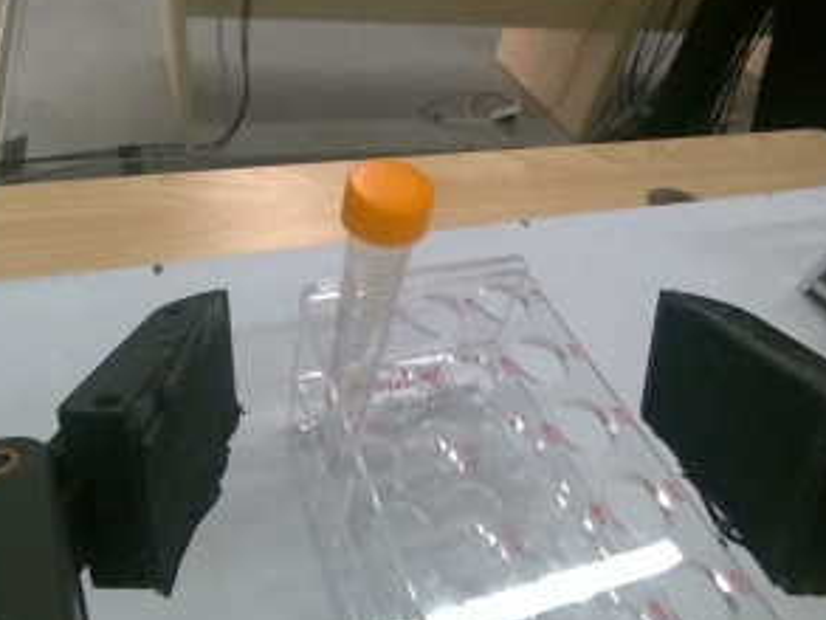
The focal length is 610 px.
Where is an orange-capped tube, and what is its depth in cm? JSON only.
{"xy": [387, 190], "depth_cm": 14.1}
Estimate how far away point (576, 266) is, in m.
0.33
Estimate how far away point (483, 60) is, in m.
2.21
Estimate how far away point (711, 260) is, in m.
0.35
